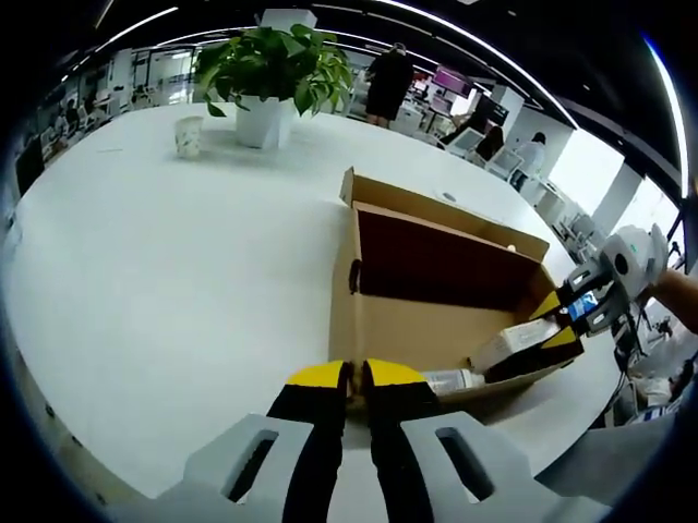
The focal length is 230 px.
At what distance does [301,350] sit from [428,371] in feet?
0.392

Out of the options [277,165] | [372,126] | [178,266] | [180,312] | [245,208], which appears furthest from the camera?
[372,126]

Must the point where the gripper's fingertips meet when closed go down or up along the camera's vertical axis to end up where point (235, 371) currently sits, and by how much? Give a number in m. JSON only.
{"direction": "down", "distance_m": 0.044}

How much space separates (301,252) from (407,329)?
151 millimetres

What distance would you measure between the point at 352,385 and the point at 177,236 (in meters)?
0.276

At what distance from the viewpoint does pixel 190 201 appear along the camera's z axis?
280 millimetres

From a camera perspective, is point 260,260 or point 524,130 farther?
point 524,130

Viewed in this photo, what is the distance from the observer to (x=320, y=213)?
1.108 ft

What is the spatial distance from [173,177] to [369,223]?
1.274ft

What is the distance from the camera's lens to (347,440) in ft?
0.473

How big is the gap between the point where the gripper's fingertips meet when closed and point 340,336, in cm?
2.7

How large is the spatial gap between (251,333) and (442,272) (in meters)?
0.208

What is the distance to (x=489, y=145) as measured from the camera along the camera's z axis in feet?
8.135

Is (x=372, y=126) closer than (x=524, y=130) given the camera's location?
Yes

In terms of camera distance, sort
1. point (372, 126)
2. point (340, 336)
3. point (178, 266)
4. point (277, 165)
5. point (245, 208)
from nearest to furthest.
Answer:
point (340, 336), point (178, 266), point (245, 208), point (277, 165), point (372, 126)

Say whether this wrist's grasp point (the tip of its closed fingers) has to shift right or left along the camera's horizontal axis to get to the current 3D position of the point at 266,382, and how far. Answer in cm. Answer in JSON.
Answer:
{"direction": "left", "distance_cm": 7.2}

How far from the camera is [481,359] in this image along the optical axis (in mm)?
199

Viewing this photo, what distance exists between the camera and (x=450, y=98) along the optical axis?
2.671m

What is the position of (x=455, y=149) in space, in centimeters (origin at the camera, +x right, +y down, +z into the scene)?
(112.9, -125.1, 226.0)

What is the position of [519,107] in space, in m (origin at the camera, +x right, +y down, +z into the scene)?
(4.682, -4.361, 4.268)

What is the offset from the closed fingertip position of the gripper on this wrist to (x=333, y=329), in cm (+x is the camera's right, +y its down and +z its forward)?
(-1.7, 0.9, 6.4)

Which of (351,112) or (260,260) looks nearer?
(260,260)

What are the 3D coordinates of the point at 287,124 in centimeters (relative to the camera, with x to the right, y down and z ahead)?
(-16.2, -31.4, 45.6)

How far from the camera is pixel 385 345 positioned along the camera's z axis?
0.203 metres

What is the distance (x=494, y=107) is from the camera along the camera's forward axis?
105.47 inches

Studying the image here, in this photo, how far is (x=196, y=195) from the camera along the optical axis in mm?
291

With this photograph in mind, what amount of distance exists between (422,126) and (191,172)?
3.311m
